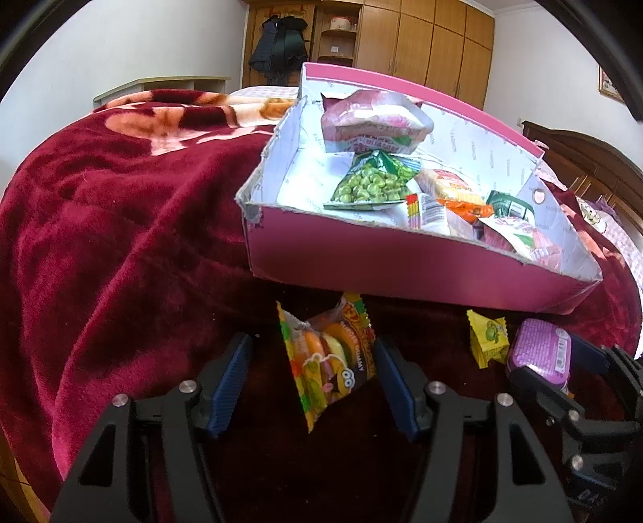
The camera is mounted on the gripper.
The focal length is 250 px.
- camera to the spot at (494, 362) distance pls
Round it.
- Approx. 11 centimeters
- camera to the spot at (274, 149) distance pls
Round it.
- Approx. 12 centimeters
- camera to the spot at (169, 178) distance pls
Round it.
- Approx. 15 centimeters
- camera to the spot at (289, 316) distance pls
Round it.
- Approx. 11 centimeters
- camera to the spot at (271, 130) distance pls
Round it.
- Approx. 27 centimeters
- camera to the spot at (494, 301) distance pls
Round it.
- Approx. 12 centimeters
